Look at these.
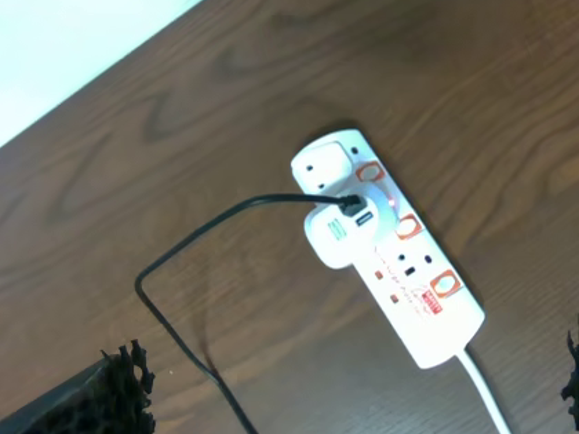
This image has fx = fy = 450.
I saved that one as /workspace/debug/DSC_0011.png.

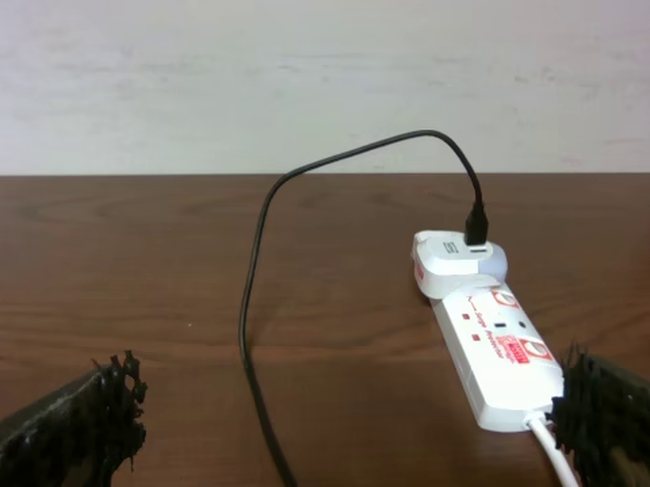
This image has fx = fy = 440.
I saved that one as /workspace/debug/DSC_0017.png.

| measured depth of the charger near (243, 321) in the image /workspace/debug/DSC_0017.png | 0.353 meters |
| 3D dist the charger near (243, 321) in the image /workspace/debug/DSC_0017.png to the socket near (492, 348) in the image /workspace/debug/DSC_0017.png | 0.189 meters |
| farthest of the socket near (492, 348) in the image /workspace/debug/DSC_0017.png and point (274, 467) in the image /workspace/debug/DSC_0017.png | the socket near (492, 348) in the image /workspace/debug/DSC_0017.png |
